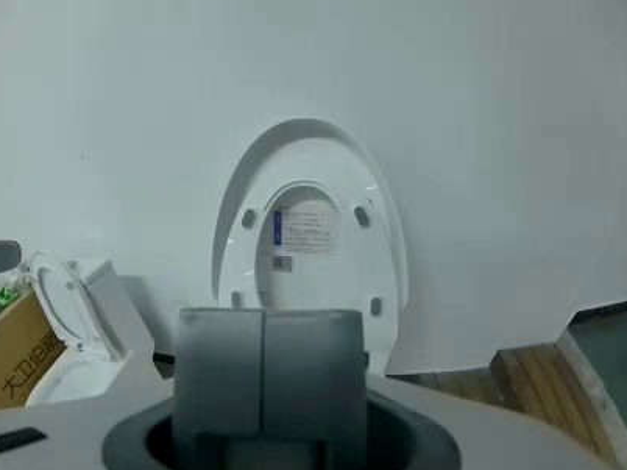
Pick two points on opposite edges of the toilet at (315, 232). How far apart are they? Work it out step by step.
Physical span ≈ 39.2 cm
Opposite edges: (227, 194), (404, 271)
Span in pixels = √((404 - 227)² + (271 - 194)²) = 193 px
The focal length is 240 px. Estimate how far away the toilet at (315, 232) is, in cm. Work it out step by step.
Depth = focal length · physical span / span in pixels = 240 · 39.2 / 193 = 48.7 cm
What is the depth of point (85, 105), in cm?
51.2
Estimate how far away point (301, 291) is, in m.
0.560
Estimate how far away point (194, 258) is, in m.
0.728
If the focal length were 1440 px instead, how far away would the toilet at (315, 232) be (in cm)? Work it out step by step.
Depth = focal length · physical span / span in pixels = 1440 · 39.2 / 193 = 292.5 cm
